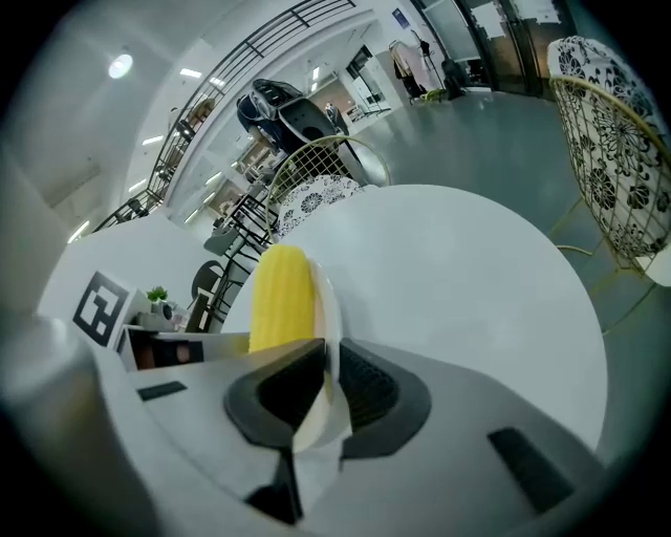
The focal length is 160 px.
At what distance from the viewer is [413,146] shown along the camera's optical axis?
1677 millimetres

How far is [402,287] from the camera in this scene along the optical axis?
125mm

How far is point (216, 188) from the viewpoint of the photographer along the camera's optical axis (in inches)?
148.88

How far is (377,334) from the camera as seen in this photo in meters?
0.118

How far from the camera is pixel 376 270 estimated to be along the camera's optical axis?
0.150 metres

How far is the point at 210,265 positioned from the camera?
169.2 centimetres

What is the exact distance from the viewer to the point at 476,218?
0.346ft

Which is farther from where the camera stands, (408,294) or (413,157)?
(413,157)

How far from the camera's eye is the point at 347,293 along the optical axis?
0.519 ft

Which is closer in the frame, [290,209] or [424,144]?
[290,209]

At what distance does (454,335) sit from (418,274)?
54 millimetres

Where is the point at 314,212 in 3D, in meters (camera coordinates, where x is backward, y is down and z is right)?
(-0.653, -0.228, -0.087)

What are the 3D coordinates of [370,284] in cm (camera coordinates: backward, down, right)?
(-14.6, 1.8, 3.4)

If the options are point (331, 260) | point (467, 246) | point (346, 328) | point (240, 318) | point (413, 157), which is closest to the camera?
point (467, 246)

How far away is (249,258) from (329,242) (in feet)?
9.085

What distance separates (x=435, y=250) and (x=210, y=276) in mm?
2252

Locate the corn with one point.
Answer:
(279, 296)

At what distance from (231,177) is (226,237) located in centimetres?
312.3
